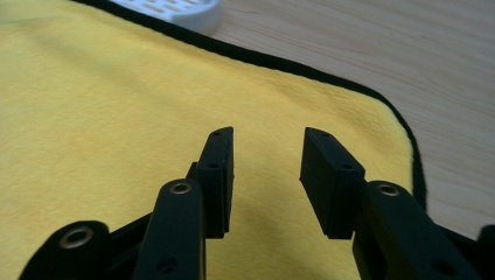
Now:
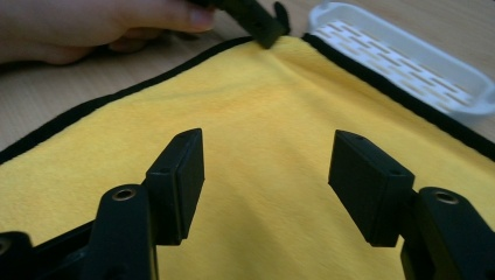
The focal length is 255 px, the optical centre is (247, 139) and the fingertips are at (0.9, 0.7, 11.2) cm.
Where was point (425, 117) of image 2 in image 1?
[151, 27]
